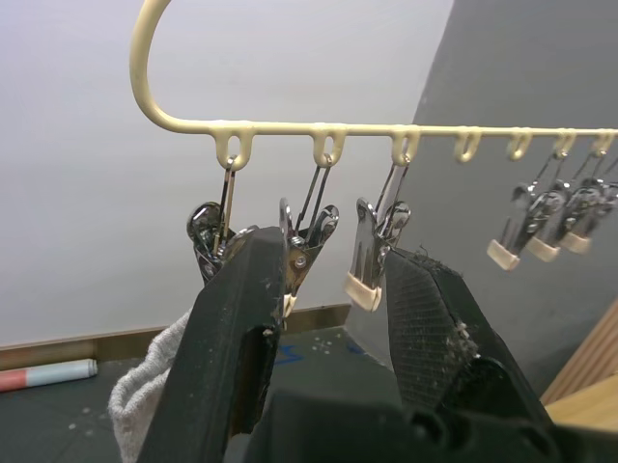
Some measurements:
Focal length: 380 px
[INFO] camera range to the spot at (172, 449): 4.6 centimetres
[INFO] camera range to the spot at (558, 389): 68.8 centimetres
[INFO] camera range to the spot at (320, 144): 15.1 centimetres
